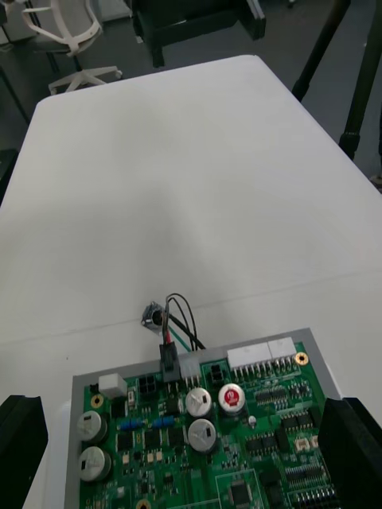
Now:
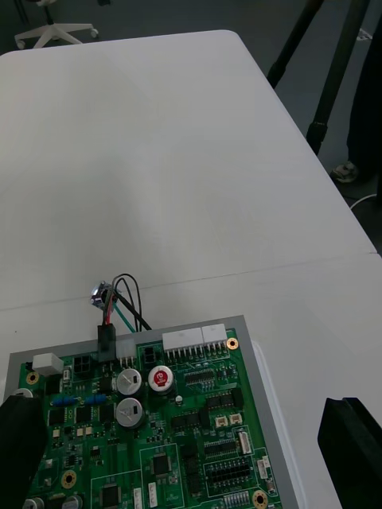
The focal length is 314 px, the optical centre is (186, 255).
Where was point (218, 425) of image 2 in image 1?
[299, 448]
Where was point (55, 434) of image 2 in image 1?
[124, 460]
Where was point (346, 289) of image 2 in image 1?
out of view
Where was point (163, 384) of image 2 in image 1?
[235, 404]
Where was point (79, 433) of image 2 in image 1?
[149, 459]
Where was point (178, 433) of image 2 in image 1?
[255, 457]
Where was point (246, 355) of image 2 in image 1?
[318, 371]
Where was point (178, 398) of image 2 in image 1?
[251, 418]
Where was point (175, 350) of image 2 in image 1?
[242, 367]
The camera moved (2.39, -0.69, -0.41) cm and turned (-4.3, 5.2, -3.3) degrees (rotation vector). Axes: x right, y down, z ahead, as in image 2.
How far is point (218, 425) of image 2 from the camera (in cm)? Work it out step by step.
Same point in image 1: (299, 448)
Lens distortion: small
With the camera's turn undone = (299, 448) rotated by (4.3, -5.2, 3.3) degrees = (254, 417)
Disparity in x = 254 - 218 = 36 px
Pixels from centre = 254 - 186 = 68 px
Depth = (focal length * move right - pixels from centre * move ahead) / disparity = (314 * 2.39 - 68 * (-0.41)) / 36 = (750.46 - (-27.88)) / 36 = 778.34 / 36 = 21.6 cm
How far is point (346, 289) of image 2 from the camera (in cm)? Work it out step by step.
Same point in image 1: out of view, so can't triangulate
Depth: about 44.1 cm
